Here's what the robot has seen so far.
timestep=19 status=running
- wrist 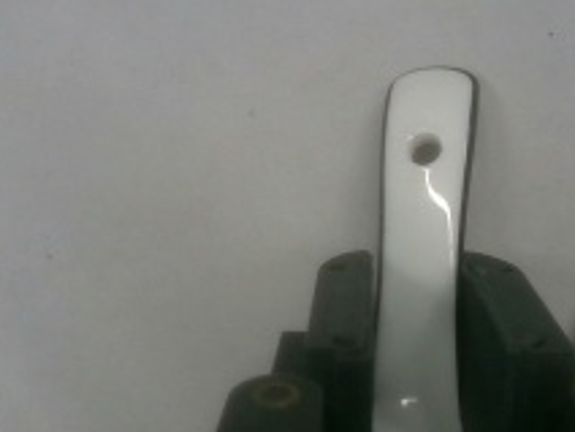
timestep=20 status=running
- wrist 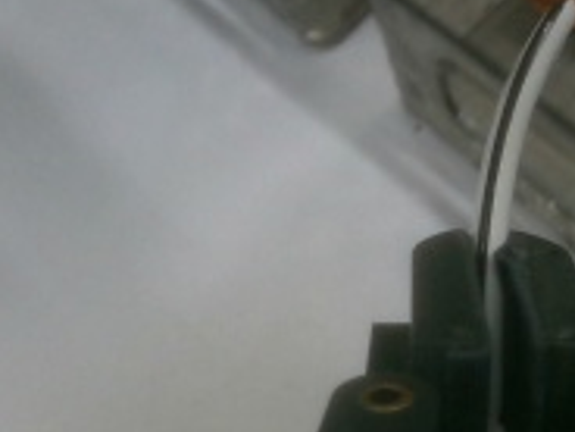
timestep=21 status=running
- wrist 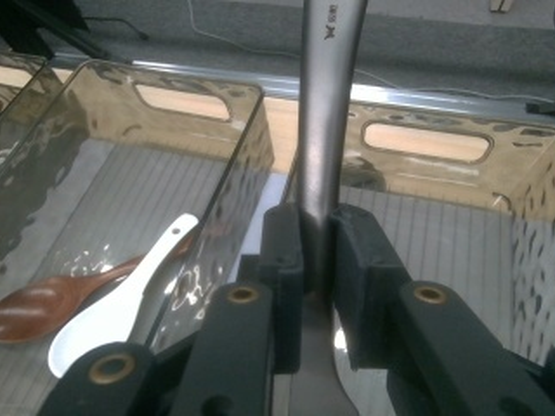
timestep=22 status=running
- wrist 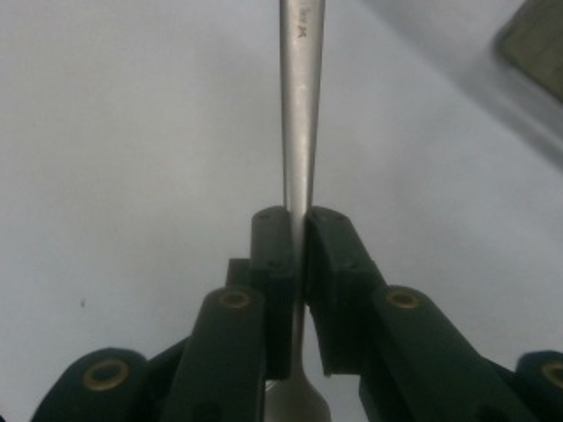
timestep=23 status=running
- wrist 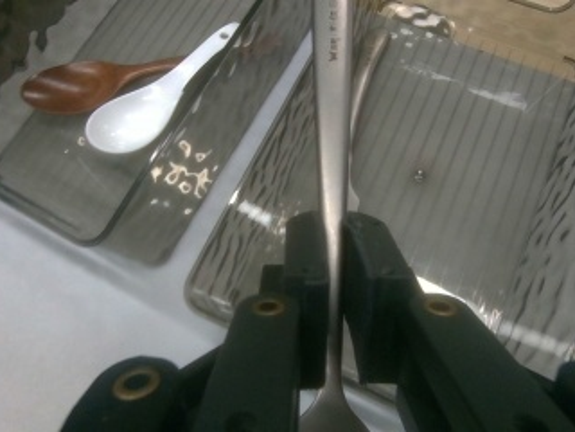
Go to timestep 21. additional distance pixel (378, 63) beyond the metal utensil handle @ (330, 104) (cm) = 120.0
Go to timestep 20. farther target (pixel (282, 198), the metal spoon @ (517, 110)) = pixel (282, 198)
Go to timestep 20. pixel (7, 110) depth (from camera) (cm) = 30.8
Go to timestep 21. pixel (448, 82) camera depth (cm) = 121.1
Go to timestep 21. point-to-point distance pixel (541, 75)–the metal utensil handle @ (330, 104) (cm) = 143.5
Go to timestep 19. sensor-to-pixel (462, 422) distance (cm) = 8.0
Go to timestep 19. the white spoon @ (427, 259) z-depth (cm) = 9.1
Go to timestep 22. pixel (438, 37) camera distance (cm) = 17.5
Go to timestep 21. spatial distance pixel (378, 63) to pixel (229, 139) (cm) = 112.6
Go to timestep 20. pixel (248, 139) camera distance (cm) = 26.8
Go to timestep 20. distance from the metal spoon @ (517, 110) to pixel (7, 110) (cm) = 26.2
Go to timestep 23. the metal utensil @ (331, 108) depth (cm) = 8.3
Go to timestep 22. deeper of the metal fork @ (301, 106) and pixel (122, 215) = pixel (122, 215)
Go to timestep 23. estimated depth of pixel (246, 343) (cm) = 6.2
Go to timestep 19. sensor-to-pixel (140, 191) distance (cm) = 13.0
